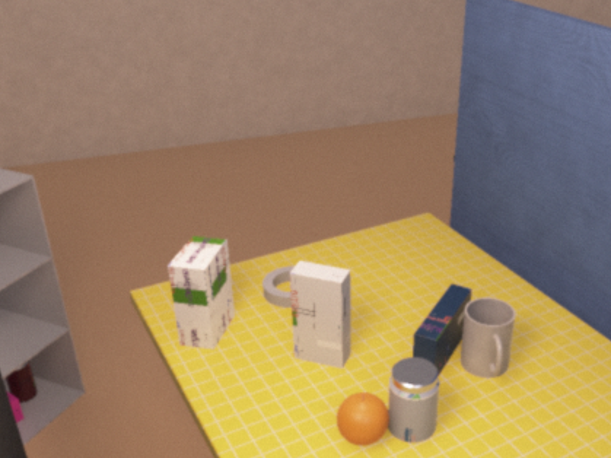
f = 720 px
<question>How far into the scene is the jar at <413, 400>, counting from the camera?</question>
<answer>Looks like 3.3 ft.</answer>
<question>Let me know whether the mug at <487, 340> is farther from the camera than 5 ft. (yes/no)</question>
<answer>no</answer>
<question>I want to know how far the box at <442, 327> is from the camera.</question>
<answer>It's roughly 3.7 ft from the lens.</answer>
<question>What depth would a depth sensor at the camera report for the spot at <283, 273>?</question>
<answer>Looks like 4.7 ft.</answer>
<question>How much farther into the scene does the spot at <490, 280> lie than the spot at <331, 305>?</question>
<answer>That's about 0.9 ft.</answer>
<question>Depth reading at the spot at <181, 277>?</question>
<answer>Roughly 4.0 ft.</answer>
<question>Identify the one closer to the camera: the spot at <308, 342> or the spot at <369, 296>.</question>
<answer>I'd say the spot at <308, 342>.</answer>
